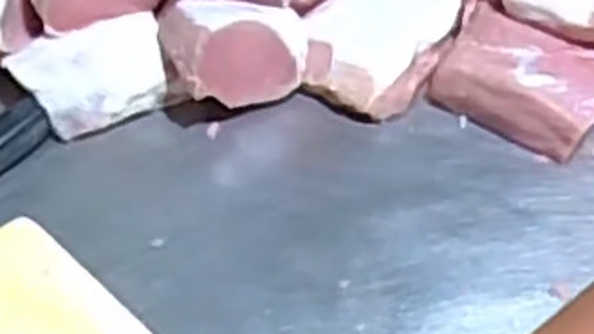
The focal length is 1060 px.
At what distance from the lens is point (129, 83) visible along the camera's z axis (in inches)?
36.82

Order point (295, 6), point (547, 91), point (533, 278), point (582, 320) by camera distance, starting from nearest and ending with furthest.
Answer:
point (582, 320)
point (533, 278)
point (547, 91)
point (295, 6)

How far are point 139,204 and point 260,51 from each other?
0.545 ft

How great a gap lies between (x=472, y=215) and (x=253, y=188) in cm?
18.6

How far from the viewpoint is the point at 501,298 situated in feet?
2.550

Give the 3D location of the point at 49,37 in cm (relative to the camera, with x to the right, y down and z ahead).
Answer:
(-21.6, -11.4, 94.4)

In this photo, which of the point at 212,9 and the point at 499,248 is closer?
the point at 499,248

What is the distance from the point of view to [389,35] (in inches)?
38.84

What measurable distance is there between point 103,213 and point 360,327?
248 mm

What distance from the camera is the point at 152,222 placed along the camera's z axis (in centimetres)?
86.2

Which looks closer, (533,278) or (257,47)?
(533,278)

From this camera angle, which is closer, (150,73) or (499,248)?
(499,248)

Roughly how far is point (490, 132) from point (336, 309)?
0.227 meters

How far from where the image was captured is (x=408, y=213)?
849 mm

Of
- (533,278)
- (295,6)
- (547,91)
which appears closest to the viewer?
(533,278)

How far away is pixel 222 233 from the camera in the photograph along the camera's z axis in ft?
2.760

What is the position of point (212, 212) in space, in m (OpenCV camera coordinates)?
(-0.069, 0.037, 0.873)

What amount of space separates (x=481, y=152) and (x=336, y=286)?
0.622ft

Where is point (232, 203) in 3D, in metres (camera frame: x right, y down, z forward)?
(-0.053, 0.030, 0.883)

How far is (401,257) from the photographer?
812mm

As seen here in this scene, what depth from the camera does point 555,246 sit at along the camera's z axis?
81.0cm

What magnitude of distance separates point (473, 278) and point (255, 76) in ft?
0.879

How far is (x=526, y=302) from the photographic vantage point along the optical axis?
77.6 centimetres
